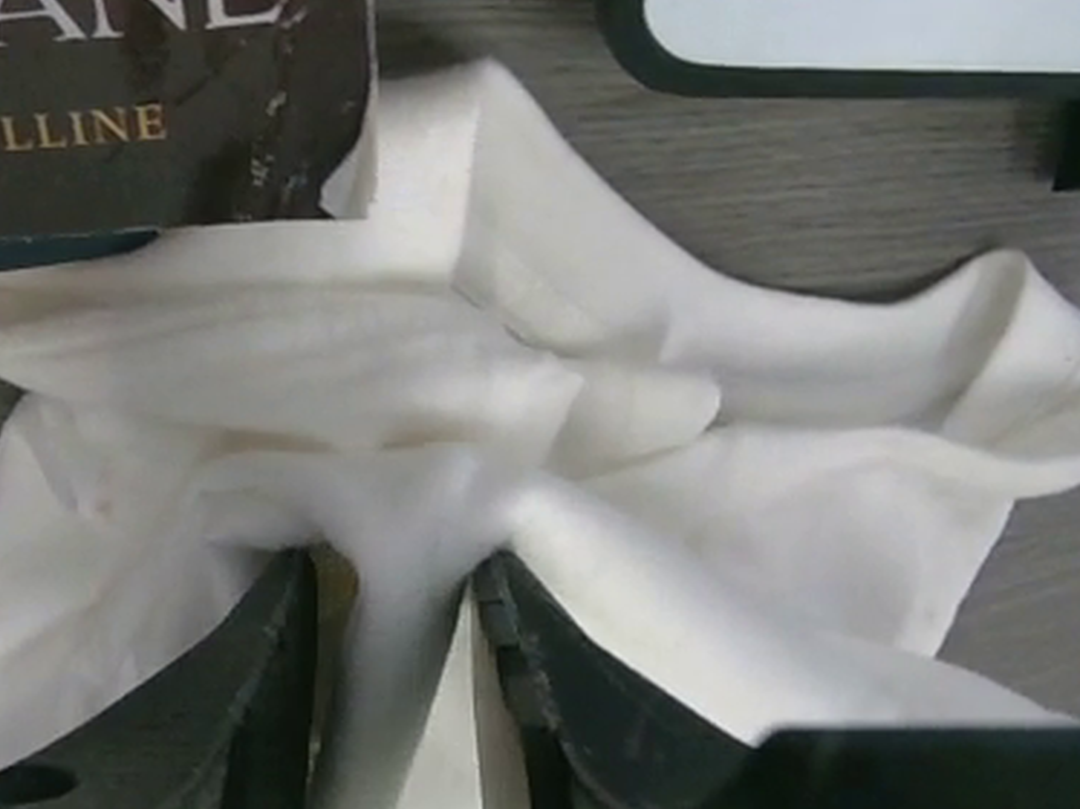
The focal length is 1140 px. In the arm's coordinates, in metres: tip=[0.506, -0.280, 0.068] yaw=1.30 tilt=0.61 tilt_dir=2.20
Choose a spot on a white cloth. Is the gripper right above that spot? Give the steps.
White cloth: at (760, 483)
Going straight down, the gripper lands at: (401, 564)
Offset right in the image ≈ 0.086 m
Offset up in the image ≈ -0.020 m (measured in the arm's xy plane; from this camera angle, the point appears above the landing spot)
Image right, in the arm's axes = (cos(yaw), sin(yaw)) = (cos(1.30), sin(1.30)) = (0.267, 0.964)
Image up, in the arm's axes = (-sin(yaw), cos(yaw)) = (-0.964, 0.267)
Move = offset right × image right + offset up × image up = 0.086 × (0.267, 0.964) + (-0.020) × (-0.964, 0.267) = (0.042, 0.078) m
Goal = tip + move = (0.506, -0.280) + (0.042, 0.078) = (0.548, -0.202) m
Length of the move = √(0.042² + 0.078²) = 0.089 m
Lined up (within 0.02 m)? 0.089 ≥ 0.02, so no
